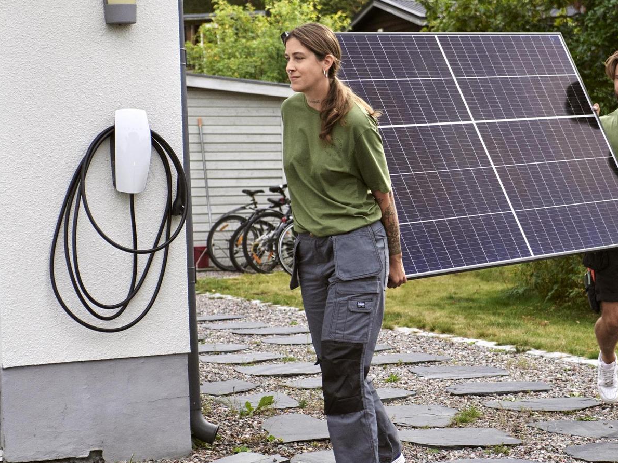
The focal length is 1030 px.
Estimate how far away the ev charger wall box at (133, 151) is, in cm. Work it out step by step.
Opposite edges: (132, 108), (132, 193)
Physical size ≈ 35.1 cm
Size in the image = 193 - 108 = 85 px
Distance = focal length * physical size / size in the image = 1030 * 35.1 / 85 = 425.3 cm
